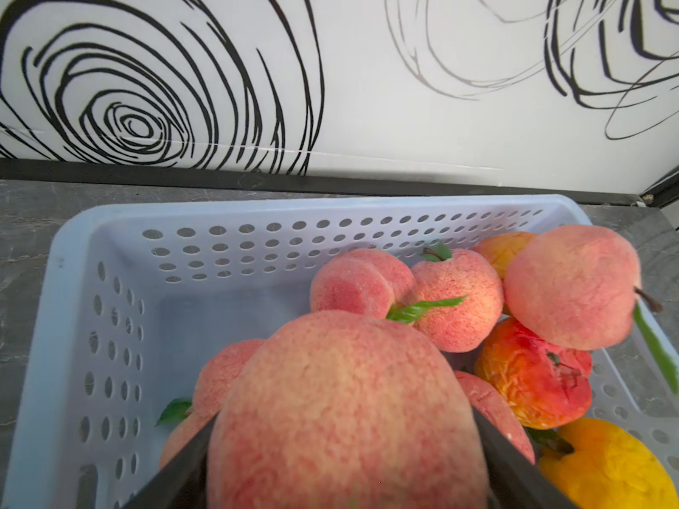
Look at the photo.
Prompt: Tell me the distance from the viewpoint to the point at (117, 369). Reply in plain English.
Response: I'd say 5.3 in.

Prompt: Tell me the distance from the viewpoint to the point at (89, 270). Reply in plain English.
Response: I'd say 4.7 in.

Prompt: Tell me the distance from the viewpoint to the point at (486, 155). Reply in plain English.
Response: I'd say 13.7 in.

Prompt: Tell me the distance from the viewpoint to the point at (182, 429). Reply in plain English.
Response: I'd say 4.9 in.

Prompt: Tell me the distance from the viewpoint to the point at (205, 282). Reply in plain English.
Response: I'd say 7.5 in.

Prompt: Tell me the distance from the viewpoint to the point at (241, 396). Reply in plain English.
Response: I'd say 2.8 in.

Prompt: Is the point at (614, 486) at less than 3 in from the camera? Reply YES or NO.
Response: NO

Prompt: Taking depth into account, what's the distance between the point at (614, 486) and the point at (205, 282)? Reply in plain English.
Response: About 10.6 in.

